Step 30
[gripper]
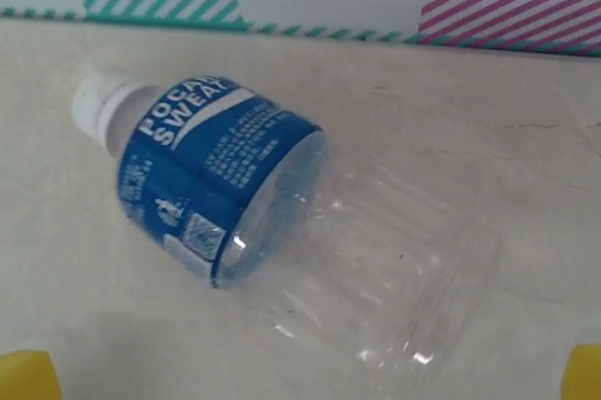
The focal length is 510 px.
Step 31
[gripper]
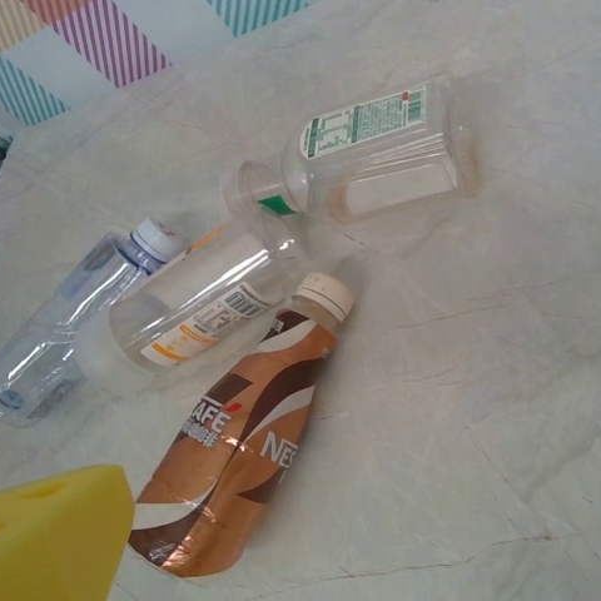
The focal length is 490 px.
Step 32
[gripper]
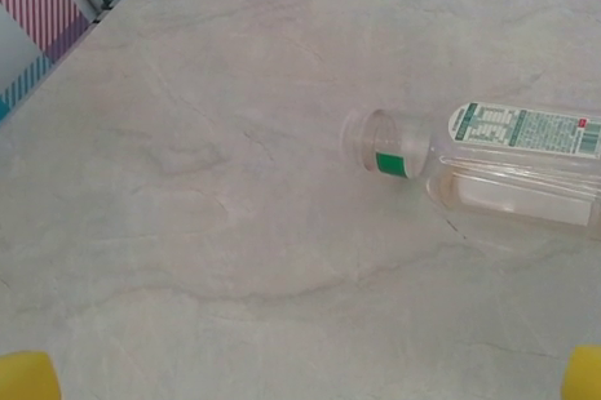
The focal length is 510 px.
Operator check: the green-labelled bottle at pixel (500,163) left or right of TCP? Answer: To grasp the green-labelled bottle at pixel (500,163), the jaws have to slide right.
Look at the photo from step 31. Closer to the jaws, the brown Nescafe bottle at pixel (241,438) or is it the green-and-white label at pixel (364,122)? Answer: Given the brown Nescafe bottle at pixel (241,438) and the green-and-white label at pixel (364,122), the closer one to the gripper is the brown Nescafe bottle.
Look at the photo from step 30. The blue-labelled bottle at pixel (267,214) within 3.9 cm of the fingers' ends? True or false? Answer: False
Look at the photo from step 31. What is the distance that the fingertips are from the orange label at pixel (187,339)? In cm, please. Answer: The distance separating the orange label at pixel (187,339) from the fingertips is 23.4 cm.
